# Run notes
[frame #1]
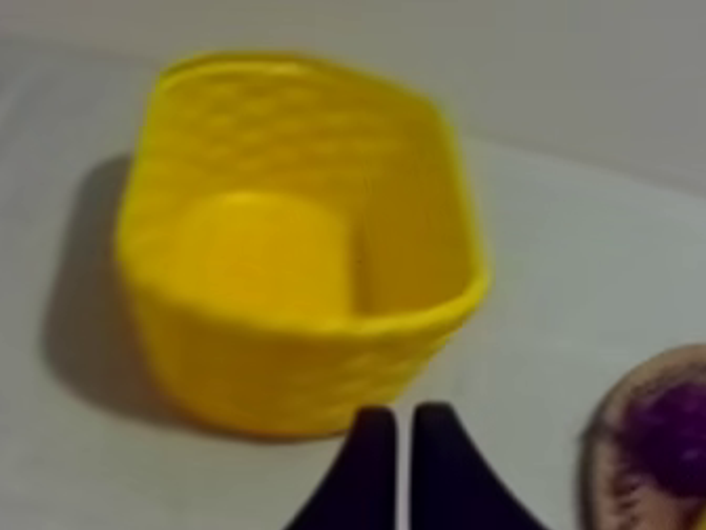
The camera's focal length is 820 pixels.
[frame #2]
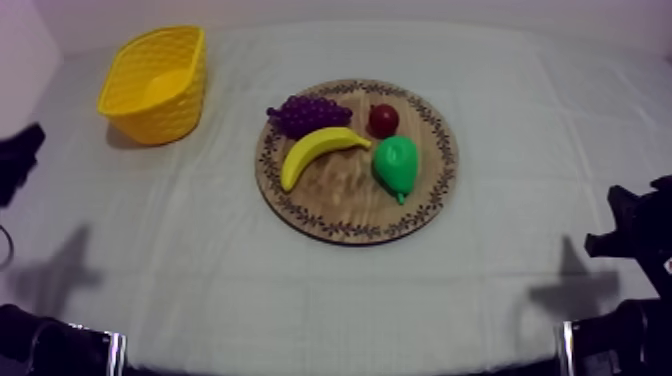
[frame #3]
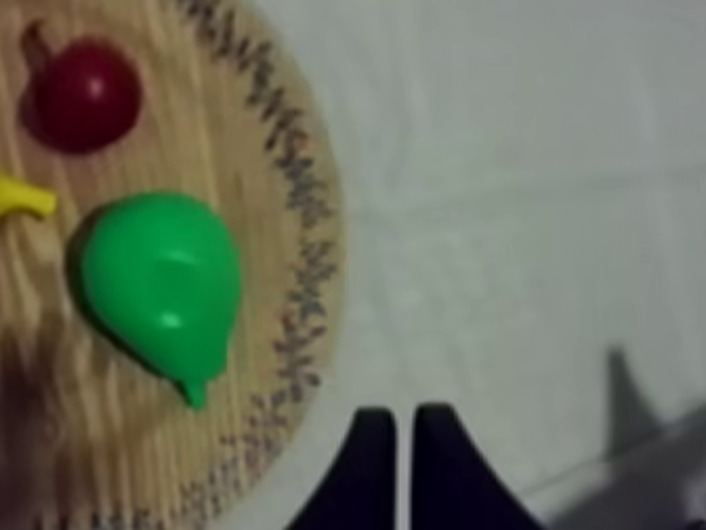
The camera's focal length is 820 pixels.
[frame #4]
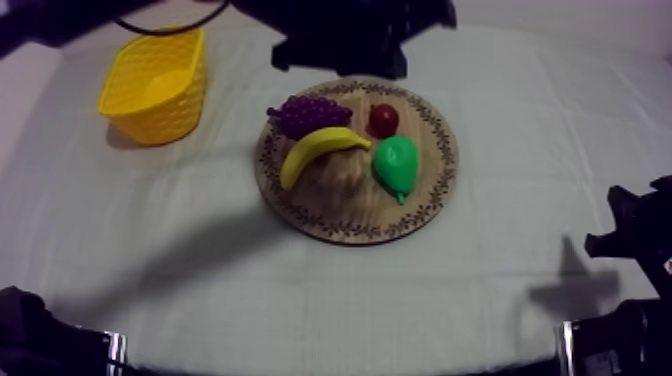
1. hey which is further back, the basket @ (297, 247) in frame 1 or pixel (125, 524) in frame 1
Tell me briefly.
The basket @ (297, 247) in frame 1 is further away.
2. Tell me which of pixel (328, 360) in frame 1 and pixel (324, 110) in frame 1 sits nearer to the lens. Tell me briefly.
It looks like pixel (328, 360) in frame 1 is nearer.
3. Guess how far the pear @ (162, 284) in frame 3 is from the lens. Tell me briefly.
32.2 centimetres or so.
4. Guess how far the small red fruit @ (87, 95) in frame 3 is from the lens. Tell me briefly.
Roughly 33.1 centimetres from the viewpoint.
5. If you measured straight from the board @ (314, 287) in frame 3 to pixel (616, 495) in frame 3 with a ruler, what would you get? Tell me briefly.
Somewhere around 25.5 centimetres.
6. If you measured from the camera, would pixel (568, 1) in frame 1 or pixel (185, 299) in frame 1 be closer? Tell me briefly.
Pixel (185, 299) in frame 1 is the nearer one.
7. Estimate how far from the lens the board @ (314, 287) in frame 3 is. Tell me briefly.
The depth is 40.6 centimetres.
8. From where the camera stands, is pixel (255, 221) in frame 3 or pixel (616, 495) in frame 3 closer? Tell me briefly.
Pixel (255, 221) in frame 3 sits closer.
